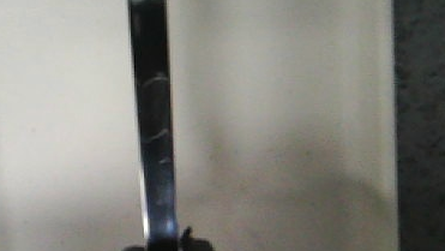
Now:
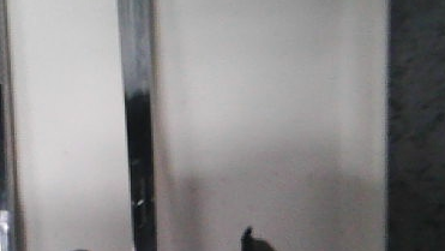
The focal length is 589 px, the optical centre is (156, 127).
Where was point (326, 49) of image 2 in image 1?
[324, 11]
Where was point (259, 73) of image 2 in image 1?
[249, 39]
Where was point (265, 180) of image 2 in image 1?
[257, 159]
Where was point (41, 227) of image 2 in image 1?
[6, 216]
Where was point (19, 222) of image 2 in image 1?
out of view
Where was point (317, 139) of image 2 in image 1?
[314, 112]
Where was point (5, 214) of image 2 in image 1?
out of view
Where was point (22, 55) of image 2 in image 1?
out of view
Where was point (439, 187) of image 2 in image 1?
out of view
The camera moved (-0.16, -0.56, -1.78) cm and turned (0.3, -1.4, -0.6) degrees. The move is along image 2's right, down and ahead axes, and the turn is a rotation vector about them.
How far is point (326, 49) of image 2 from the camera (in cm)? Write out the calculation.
Same point in image 1: (324, 11)
Lens distortion: small
Corrected for the turn = (324, 11) rotated by (-0.3, 1.4, 0.6) degrees = (341, 15)
Parallax in y = 15 − 49 = -34 px
Pixels from centre = 15 − 127 = -112 px
Depth = (focal length × move down − pixels from centre × move ahead) ÷ parallax = (589 × (-0.56) − (-112) × (-1.78)) ÷ (-34) = (-329.84 − 199.36) ÷ (-34) = -529.2 ÷ (-34) = 15.6 cm
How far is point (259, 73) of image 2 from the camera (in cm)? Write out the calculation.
Same point in image 1: (249, 39)
Lens distortion: small
Corrected for the turn = (249, 39) rotated by (-0.3, 1.4, 0.6) degrees = (265, 43)
Parallax in y = 43 − 73 = -30 px
Pixels from centre = 43 − 127 = -84 px
Depth = (focal length × move down − pixels from centre × move ahead) ÷ parallax = (589 × (-0.56) − (-84) × (-1.78)) ÷ (-30) = (-329.84 − 149.52) ÷ (-30) = -479.36 ÷ (-30) = 16.0 cm
